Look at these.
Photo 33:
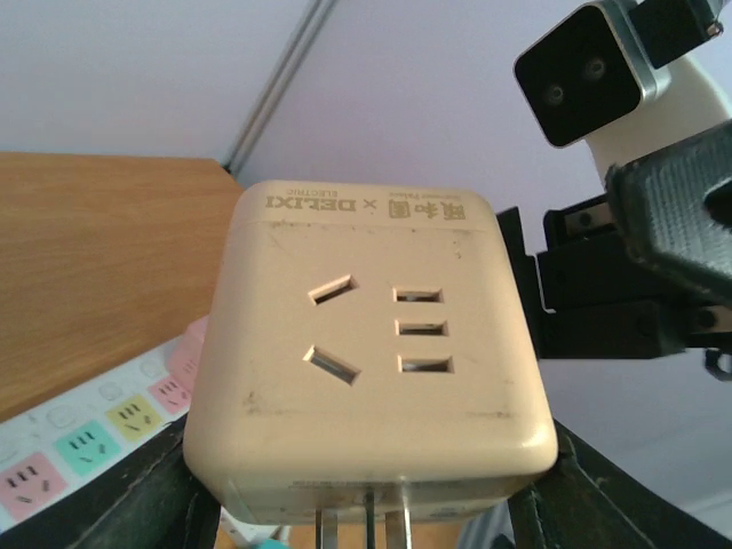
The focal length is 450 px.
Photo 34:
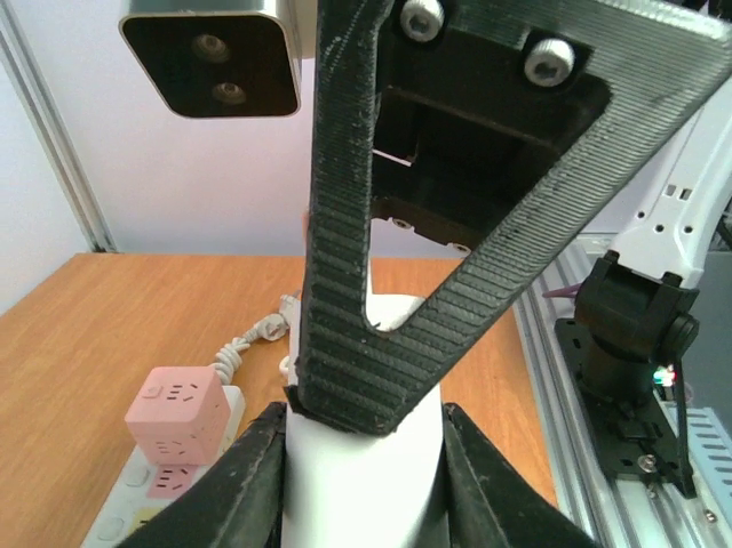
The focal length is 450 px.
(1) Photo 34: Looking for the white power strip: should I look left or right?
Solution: Left.
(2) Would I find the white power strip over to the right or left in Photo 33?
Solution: Left.
